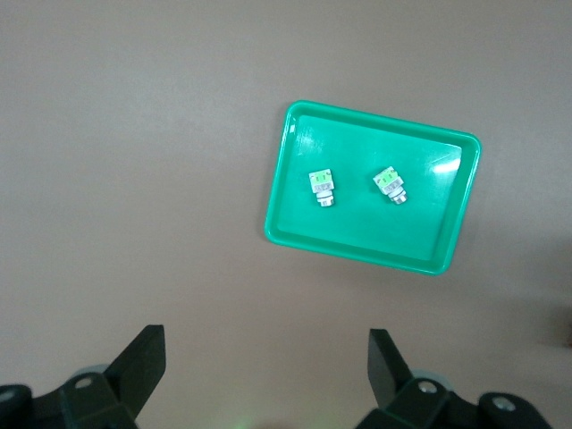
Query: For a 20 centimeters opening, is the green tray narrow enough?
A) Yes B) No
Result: B
